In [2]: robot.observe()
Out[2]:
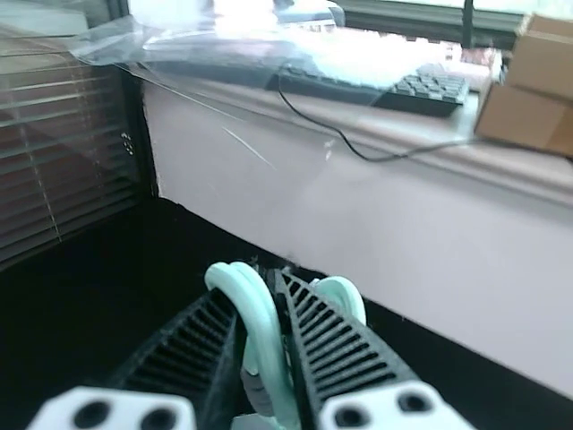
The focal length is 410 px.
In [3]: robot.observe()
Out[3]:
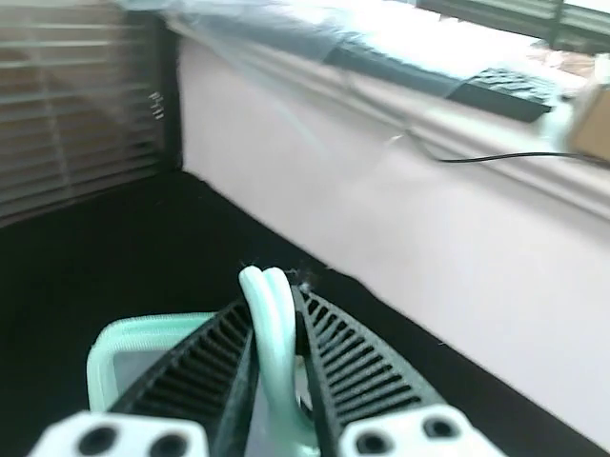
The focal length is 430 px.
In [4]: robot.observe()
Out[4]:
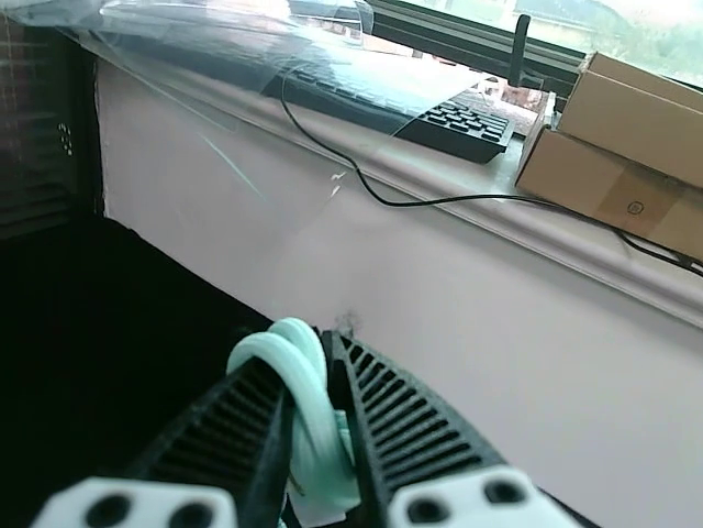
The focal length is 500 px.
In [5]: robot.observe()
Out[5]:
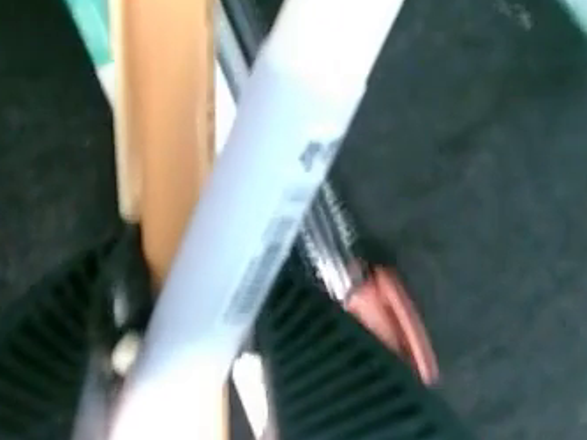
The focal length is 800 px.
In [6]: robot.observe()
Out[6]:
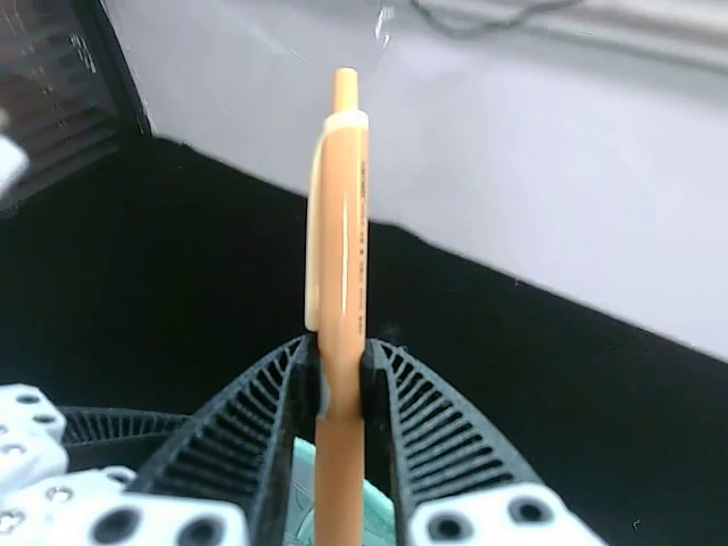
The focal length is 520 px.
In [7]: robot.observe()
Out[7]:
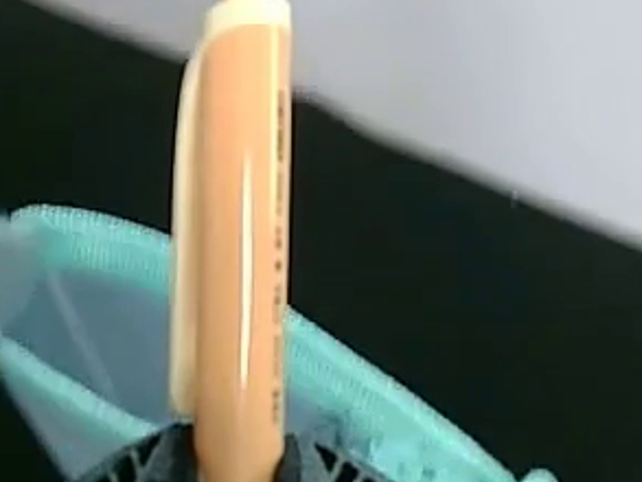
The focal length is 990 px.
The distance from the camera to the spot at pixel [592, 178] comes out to 51 cm.
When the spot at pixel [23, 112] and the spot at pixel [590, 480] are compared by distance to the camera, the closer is the spot at pixel [590, 480].
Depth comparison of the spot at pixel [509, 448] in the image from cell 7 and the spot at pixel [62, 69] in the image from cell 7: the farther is the spot at pixel [62, 69] in the image from cell 7.
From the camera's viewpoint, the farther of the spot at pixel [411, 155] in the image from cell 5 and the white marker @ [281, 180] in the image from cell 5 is the spot at pixel [411, 155] in the image from cell 5.
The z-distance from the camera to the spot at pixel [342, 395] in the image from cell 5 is 10 cm.
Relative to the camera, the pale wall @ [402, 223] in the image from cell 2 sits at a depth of 47 cm.
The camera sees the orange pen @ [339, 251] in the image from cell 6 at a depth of 13 cm.
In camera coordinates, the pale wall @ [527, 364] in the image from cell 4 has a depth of 45 cm.
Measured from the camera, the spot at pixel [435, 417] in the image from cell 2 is 7 cm away.
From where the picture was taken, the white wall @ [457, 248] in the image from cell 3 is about 45 cm away.
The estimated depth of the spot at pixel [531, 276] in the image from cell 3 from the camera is 41 cm.
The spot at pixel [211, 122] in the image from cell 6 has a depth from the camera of 55 cm.
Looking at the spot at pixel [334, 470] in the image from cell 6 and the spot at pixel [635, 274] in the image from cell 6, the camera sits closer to the spot at pixel [334, 470] in the image from cell 6.
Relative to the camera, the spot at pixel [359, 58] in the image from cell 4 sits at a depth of 50 cm.
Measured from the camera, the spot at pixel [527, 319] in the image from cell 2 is 44 cm away.
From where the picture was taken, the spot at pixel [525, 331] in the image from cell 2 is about 45 cm away.
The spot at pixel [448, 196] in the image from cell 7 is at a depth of 58 cm.
